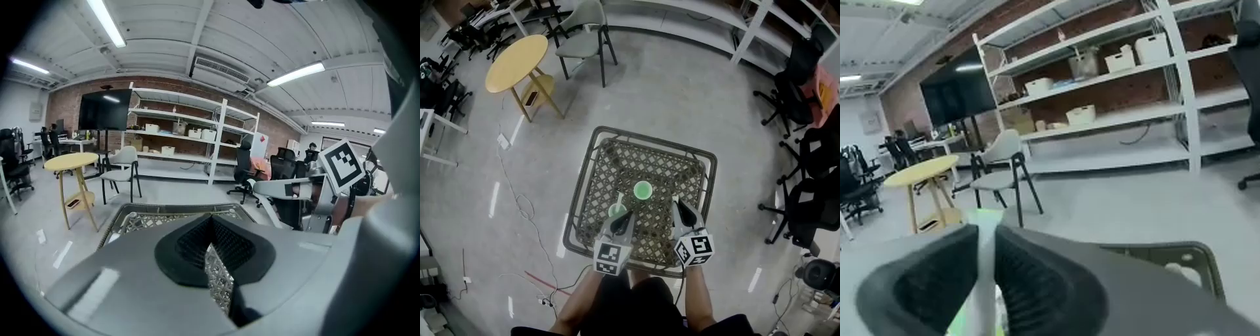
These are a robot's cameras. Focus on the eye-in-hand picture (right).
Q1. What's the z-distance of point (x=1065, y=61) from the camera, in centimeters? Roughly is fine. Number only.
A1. 231

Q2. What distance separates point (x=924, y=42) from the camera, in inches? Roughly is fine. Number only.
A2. 114

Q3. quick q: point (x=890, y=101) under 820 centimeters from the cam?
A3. Yep.

